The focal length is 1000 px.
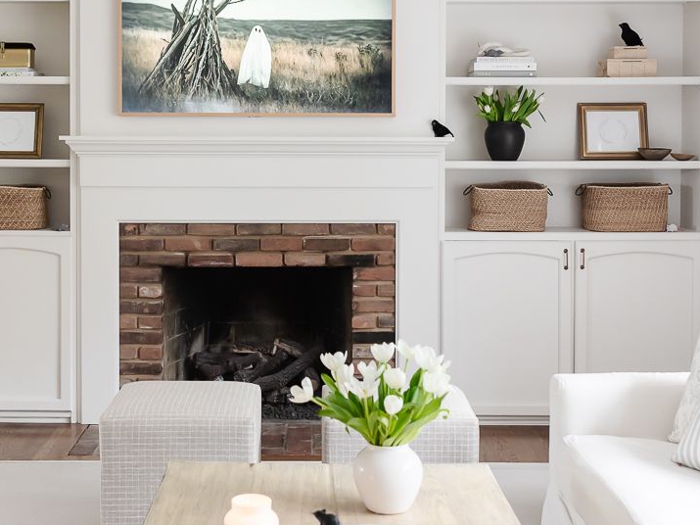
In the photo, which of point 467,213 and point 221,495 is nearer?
point 221,495

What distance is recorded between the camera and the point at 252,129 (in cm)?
452

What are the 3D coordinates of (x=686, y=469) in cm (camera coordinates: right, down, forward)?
(89, 55, 276)

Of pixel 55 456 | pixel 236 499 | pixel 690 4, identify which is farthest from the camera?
pixel 690 4

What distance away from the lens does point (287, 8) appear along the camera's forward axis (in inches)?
177

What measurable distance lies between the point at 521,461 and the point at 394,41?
6.25 ft

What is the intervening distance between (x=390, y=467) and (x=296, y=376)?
275 cm

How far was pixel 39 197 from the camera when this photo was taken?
4.54 metres

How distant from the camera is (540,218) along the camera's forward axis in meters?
4.67

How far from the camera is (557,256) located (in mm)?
4639

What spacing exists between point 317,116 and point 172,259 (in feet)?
3.03

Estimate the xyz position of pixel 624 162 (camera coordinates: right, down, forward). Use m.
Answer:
(1.27, -0.47, 4.77)

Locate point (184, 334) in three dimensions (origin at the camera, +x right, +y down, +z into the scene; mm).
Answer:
(-816, 355, 4918)

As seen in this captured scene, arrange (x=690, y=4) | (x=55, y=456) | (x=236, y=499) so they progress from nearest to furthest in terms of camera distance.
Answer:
(x=236, y=499)
(x=55, y=456)
(x=690, y=4)

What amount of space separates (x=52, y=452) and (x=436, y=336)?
176 cm

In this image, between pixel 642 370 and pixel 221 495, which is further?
pixel 642 370

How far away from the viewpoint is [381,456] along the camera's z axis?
7.38 ft

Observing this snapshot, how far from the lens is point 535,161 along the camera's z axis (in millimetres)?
4788

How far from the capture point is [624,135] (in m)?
4.92

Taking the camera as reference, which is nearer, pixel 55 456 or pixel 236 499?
pixel 236 499

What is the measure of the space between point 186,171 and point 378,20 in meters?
1.10

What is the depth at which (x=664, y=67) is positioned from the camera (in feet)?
16.4

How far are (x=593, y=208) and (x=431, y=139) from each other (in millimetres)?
863
